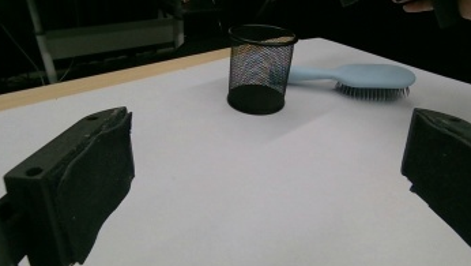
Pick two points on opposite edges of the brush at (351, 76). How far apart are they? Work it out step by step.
Actual span ≈ 5.0 cm
Opposite edges: (351, 64), (351, 96)
Apparent span = 96 - 64 = 32 px
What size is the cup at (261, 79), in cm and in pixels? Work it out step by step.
Actual span ≈ 12.6 cm
Opposite edges: (261, 114), (263, 25)
Apparent span = sqrt((263 - 261)^2 + (114 - 25)^2) = 89 px
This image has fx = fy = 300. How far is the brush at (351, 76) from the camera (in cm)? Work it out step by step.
Depth = focal length * actual span / apparent span = 300 * 5.0 / 32 = 46.9 cm
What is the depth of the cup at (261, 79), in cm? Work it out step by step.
Depth = focal length * actual span / apparent span = 300 * 12.6 / 89 = 42.5 cm
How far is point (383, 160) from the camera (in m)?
0.333
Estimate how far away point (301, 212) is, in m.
0.261
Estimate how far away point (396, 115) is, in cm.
42.7
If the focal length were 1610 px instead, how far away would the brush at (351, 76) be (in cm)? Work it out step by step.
Depth = focal length * actual span / apparent span = 1610 * 5.0 / 32 = 251.6 cm
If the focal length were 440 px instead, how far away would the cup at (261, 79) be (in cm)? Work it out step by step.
Depth = focal length * actual span / apparent span = 440 * 12.6 / 89 = 62.3 cm
